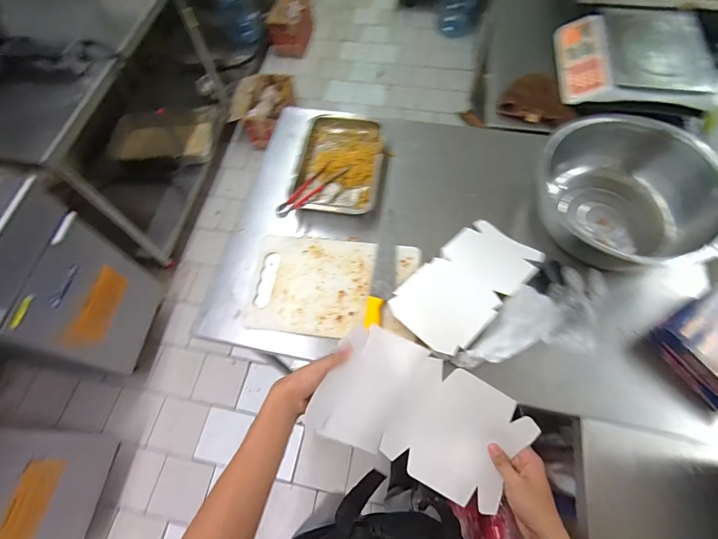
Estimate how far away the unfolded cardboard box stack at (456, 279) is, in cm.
77.3
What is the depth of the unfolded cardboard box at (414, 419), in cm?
54.2
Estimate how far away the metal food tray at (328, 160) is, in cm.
94.8
